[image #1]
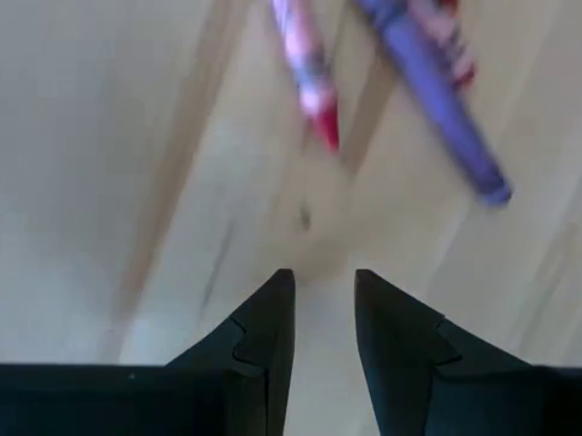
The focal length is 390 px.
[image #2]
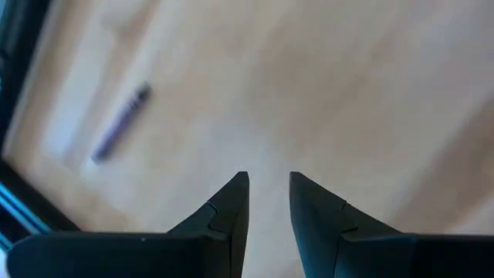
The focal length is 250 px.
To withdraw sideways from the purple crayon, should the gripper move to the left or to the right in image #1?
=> left
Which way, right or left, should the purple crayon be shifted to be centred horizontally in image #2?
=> right
